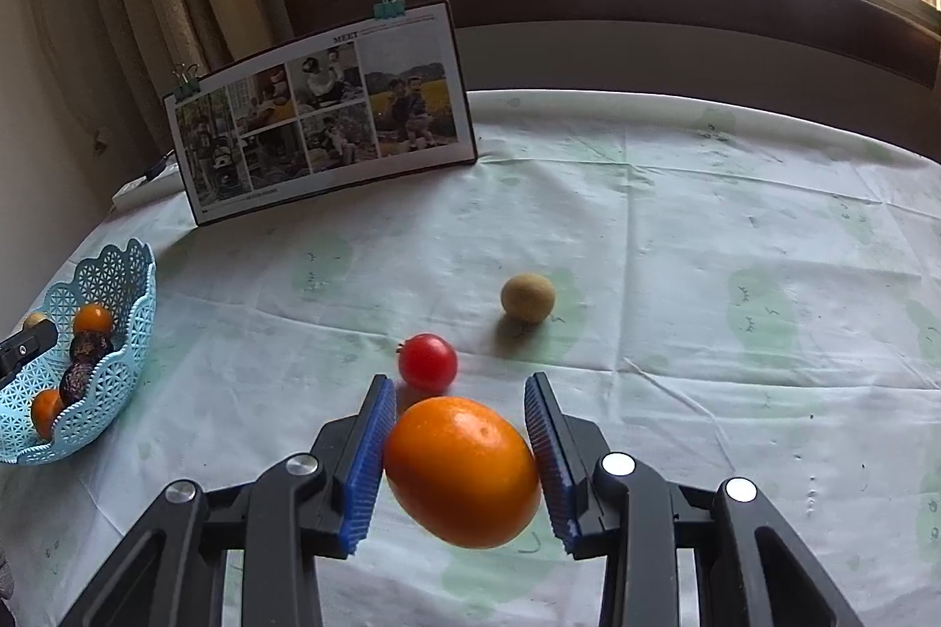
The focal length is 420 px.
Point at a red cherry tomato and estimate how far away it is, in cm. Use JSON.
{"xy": [427, 359], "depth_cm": 18.4}
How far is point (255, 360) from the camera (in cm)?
22.6
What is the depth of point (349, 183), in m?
0.358
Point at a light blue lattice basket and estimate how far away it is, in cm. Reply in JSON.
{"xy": [121, 279], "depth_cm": 27.8}
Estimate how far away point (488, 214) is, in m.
0.289
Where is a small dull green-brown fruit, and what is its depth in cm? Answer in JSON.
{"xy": [525, 294], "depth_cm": 20.3}
